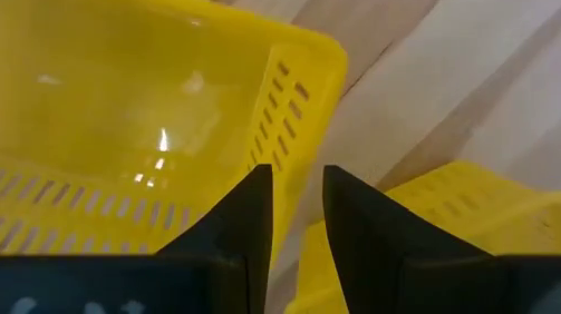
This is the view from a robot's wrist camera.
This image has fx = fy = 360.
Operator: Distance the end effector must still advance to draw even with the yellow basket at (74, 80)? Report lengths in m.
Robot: 0.063
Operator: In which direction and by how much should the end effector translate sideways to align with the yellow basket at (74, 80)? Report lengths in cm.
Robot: left: 9.8
